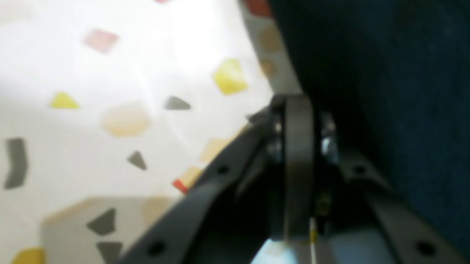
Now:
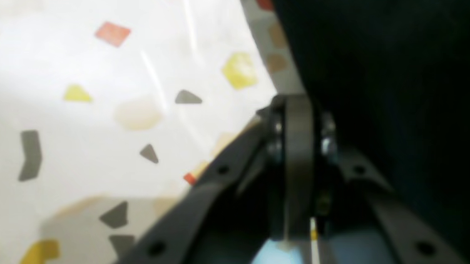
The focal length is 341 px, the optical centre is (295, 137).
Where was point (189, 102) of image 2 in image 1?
[178, 108]
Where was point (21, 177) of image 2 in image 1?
[7, 186]
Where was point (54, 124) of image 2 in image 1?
[40, 131]
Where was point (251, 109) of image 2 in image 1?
[241, 114]
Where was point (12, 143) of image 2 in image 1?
out of view
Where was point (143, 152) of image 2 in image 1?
[130, 159]
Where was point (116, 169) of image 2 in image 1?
[104, 177]
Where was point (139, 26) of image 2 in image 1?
[127, 32]
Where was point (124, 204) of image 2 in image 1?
[111, 211]
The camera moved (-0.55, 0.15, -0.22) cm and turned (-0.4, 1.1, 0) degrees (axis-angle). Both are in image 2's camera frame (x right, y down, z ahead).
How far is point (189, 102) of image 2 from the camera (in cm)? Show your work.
Match in image 1: (178, 108)
Lens distortion: small
Without the rotation = (178, 108) rotated by (0.4, -1.1, 0) degrees = (171, 105)
Parallax in x = 171 - 189 = -18 px
Pixels from centre = 171 - 295 = -124 px
Depth = (focal length * move right - pixels from centre * move ahead) / parallax = (341 * (-0.55) - (-124) * (-0.22)) / (-18) = (-187.55 - 27.28) / (-18) = -214.83 / (-18) = 11.9 cm
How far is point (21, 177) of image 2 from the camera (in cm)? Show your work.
Match in image 1: (7, 186)
Lens distortion: small
Without the rotation = (7, 186) rotated by (0.4, -1.1, 0) degrees = (-4, 184)
Parallax in x = -4 - 21 = -25 px
Pixels from centre = -4 - 295 = -299 px
Depth = (focal length * move right - pixels from centre * move ahead) / parallax = (341 * (-0.55) - (-299) * (-0.22)) / (-25) = (-187.55 - 65.78) / (-25) = -253.33 / (-25) = 10.1 cm
